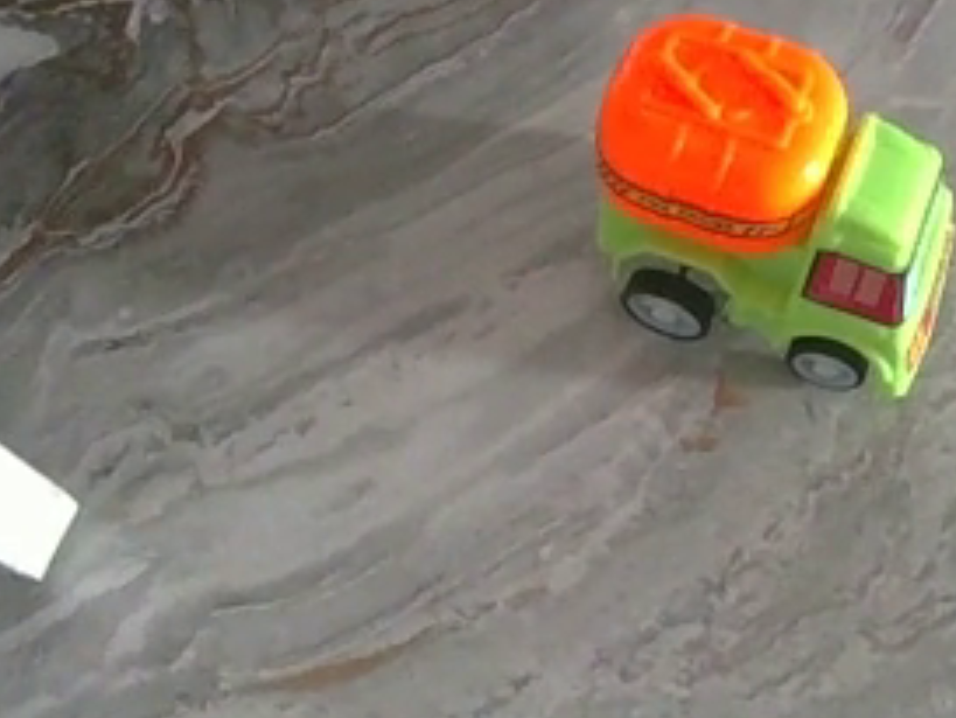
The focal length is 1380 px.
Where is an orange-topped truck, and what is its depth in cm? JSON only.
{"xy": [768, 211], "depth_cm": 16.4}
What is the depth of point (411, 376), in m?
0.19
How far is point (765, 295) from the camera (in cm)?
17.9
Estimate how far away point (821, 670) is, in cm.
17.7
